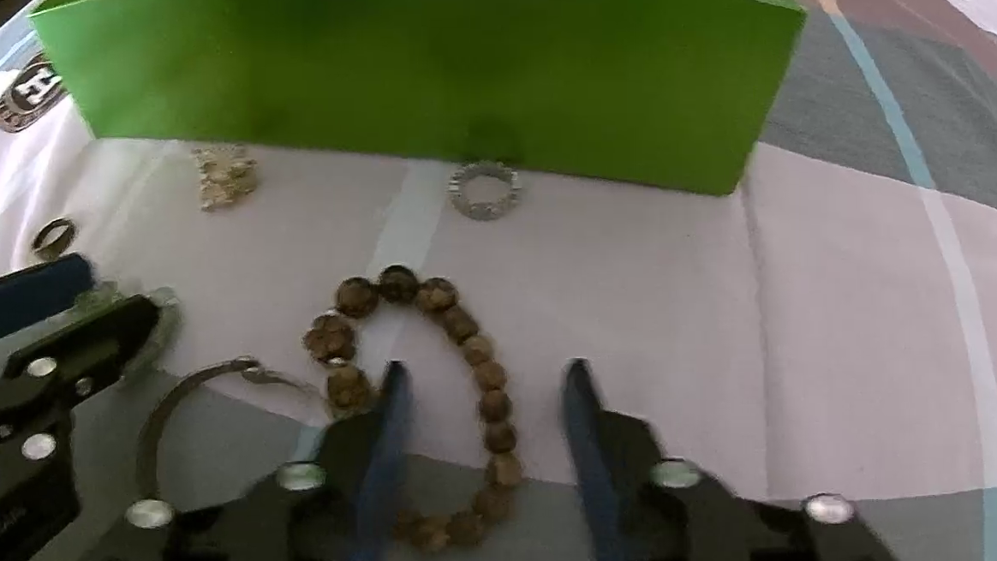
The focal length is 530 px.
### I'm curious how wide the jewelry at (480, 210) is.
Roughly 23 mm.

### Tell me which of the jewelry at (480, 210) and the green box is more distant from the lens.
The jewelry.

